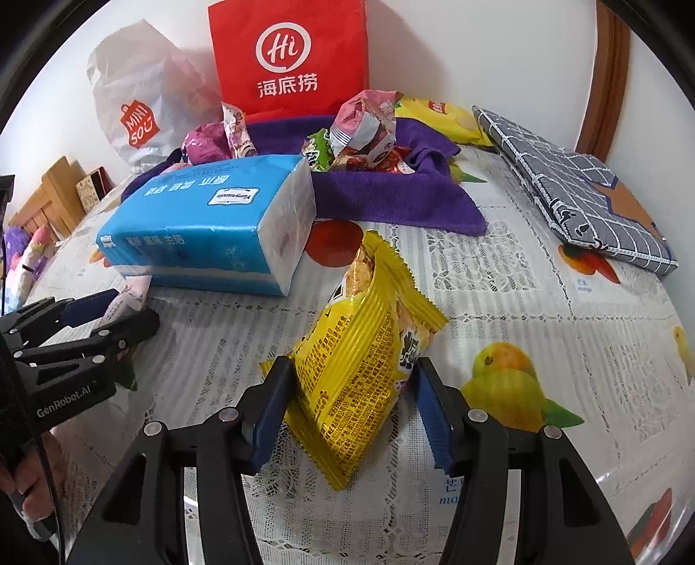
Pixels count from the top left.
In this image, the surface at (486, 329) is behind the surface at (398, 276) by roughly forty-six millimetres.
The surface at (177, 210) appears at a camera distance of one hundred twenty-three millimetres.
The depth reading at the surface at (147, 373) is one hundred nineteen millimetres.
